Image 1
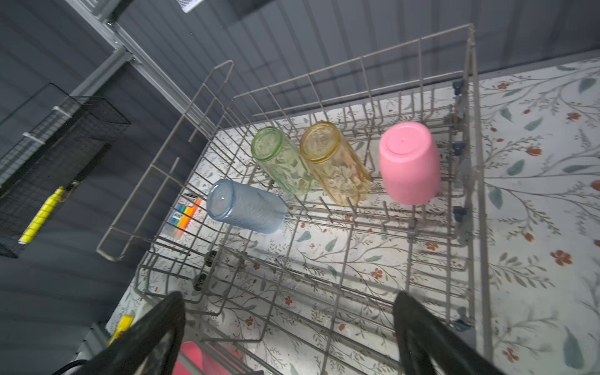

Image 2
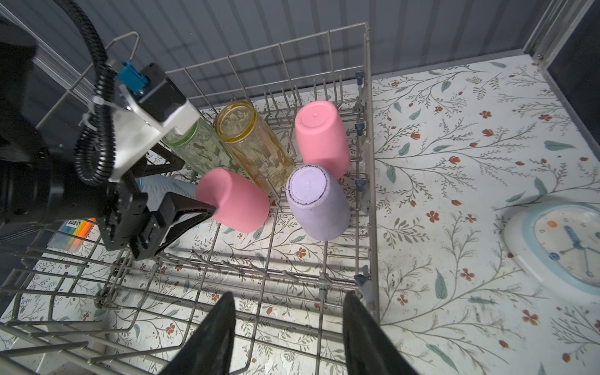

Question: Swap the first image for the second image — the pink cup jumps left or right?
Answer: Left

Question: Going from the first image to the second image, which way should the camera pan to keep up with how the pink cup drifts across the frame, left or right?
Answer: Left

